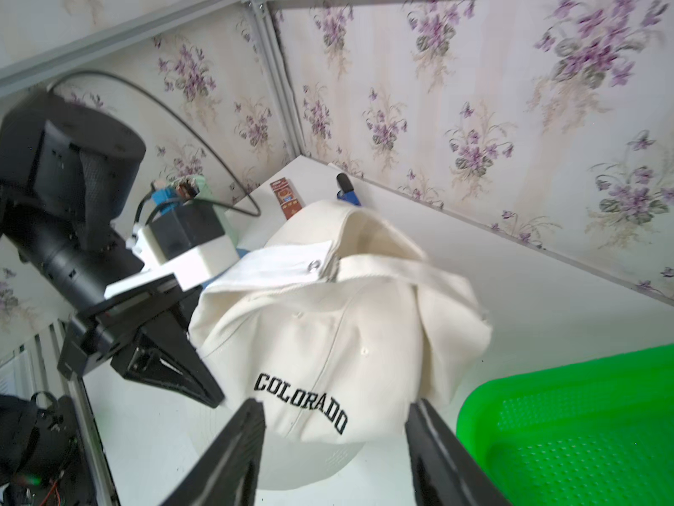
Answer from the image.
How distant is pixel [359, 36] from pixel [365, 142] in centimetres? 21.1
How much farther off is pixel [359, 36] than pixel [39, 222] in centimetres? 36.1
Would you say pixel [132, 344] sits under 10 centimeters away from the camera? no
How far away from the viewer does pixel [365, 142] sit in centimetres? 71.9
